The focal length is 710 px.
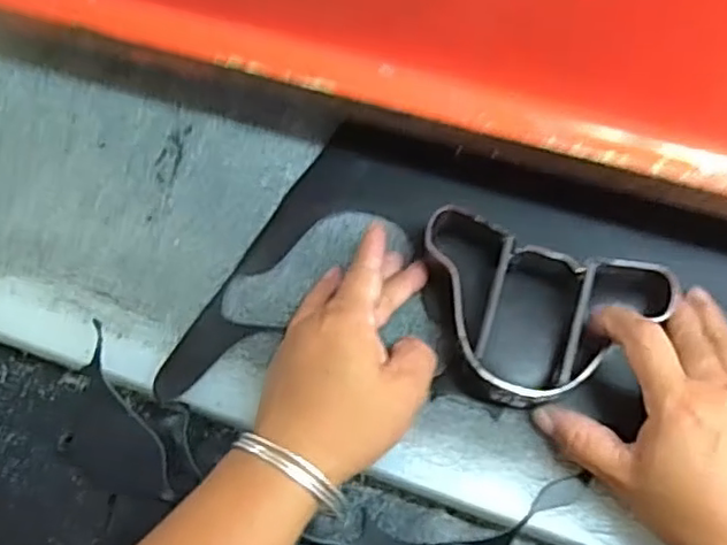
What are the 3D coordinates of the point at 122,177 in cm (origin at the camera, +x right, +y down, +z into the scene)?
(-15.9, -6.3, 47.1)

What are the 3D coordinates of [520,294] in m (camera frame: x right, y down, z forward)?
(0.095, 0.014, 0.432)

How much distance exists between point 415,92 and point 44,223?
24.9 centimetres

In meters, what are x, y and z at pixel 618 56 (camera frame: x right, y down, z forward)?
(0.134, -0.113, 0.374)

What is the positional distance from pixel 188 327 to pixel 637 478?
262 mm

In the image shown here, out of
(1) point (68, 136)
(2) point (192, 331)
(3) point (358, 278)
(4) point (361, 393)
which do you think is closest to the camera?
(4) point (361, 393)

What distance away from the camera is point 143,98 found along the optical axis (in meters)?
0.50

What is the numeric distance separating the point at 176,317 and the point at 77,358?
0.199ft

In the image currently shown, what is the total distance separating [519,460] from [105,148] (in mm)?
332

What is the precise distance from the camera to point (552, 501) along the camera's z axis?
38.1cm

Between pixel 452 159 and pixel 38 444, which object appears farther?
pixel 452 159

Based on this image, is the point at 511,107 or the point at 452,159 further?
the point at 452,159

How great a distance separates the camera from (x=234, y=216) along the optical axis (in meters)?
0.46

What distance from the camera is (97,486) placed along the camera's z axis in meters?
0.42

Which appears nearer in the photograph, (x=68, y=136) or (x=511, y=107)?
(x=511, y=107)

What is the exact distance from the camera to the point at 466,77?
1.327 ft

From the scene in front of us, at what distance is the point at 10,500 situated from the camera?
1.354ft

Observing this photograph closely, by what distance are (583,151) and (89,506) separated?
34.7cm

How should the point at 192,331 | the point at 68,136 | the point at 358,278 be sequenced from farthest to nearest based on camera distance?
the point at 68,136 → the point at 192,331 → the point at 358,278

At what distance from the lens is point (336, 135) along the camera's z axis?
0.48 meters

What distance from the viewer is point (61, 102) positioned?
49.7cm

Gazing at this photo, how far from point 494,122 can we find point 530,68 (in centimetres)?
3.5

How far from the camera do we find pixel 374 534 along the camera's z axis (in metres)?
0.41
